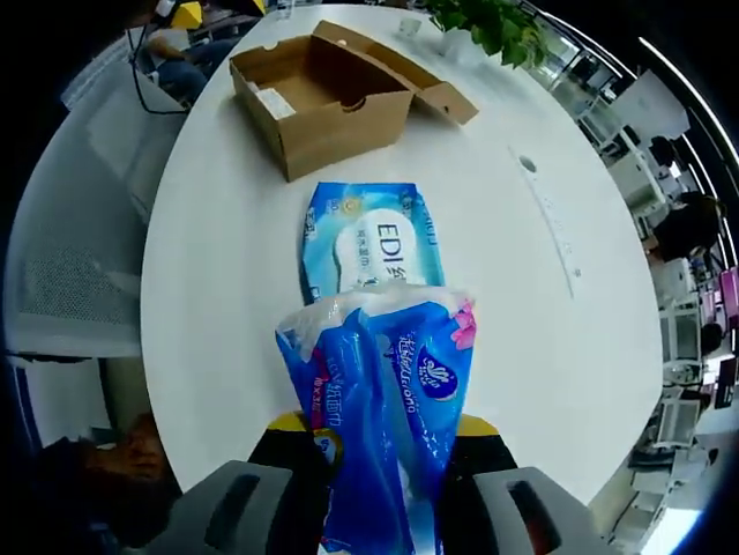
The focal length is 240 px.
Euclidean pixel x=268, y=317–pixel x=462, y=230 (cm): 22.7
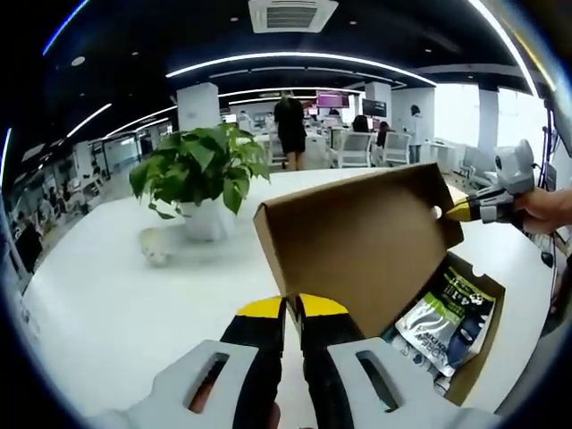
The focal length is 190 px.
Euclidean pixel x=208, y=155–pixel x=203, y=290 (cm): 25.7
